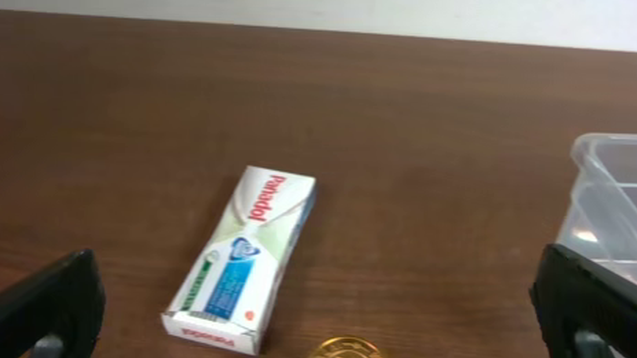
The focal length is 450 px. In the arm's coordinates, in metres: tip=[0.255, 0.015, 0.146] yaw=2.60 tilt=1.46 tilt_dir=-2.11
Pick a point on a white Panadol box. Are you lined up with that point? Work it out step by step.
White Panadol box: pixel (216, 316)
Spot straight below the gripper: below the image
Offset right in the image ≈ -0.046 m
Offset up in the image ≈ 0.070 m
Image right, in the arm's axes = (cos(yaw), sin(yaw)) = (cos(2.60), sin(2.60)) = (-0.857, 0.516)
Image up, in the arm's axes = (-sin(yaw), cos(yaw)) = (-0.516, -0.857)
Move = offset right × image right + offset up × image up = -0.046 × (-0.857, 0.516) + 0.070 × (-0.516, -0.857) = (0.003, -0.084) m
New position = tip + move = (0.255, 0.015) + (0.003, -0.084) = (0.258, -0.069) m
Distance to move = √(0.003² + (-0.084)²) = 0.084 m
Lined up (within 0.02 m)? 0.084 ≥ 0.02, so no
